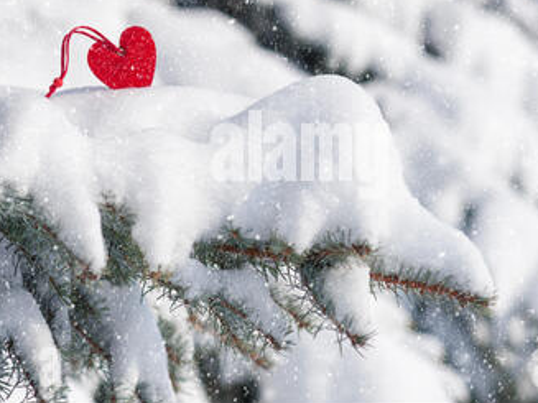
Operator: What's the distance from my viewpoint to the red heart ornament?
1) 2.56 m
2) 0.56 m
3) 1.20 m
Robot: 2) 0.56 m
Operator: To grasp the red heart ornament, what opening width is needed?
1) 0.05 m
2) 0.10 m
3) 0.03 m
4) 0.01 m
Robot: 1) 0.05 m
